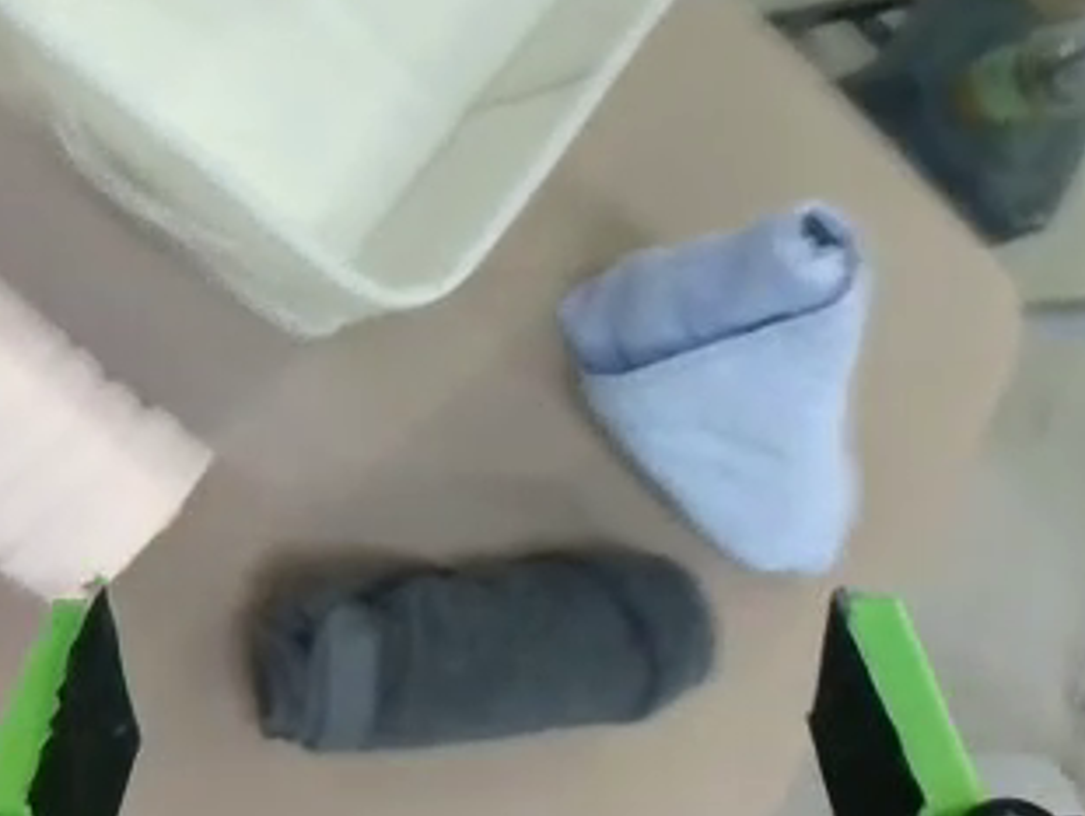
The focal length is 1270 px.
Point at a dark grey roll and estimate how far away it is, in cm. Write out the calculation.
Pixel: (502, 649)
Edge pixels: (476, 566), (491, 737)
Size in pixels = √((491 − 476)² + (737 − 566)²) = 172 px
Physical size ≈ 7.4 cm
Depth = focal length × physical size ÷ size in pixels = 1270 × 7.4 ÷ 172 = 54.6 cm
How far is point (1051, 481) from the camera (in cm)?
194.4
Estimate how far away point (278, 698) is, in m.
0.493
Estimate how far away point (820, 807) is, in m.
1.686
